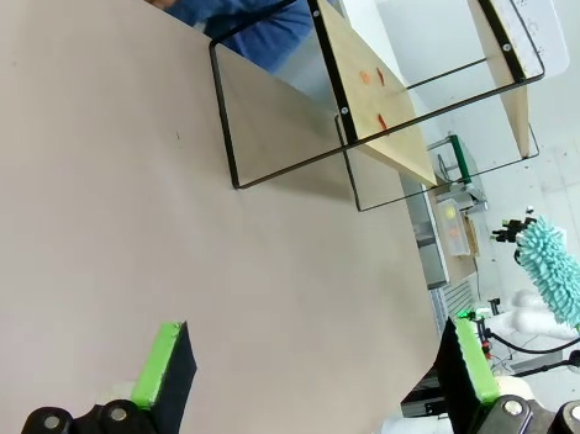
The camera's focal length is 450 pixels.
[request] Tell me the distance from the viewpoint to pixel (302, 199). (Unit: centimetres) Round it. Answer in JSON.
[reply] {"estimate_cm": 67}
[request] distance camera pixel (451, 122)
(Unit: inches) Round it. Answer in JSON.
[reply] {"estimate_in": 137}
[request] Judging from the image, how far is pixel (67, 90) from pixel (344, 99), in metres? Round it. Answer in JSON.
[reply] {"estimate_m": 0.27}
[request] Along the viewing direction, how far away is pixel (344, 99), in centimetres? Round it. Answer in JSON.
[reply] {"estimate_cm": 45}
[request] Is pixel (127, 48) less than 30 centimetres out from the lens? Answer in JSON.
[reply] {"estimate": false}
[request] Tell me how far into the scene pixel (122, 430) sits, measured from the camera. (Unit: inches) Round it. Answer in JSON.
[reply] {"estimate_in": 3}
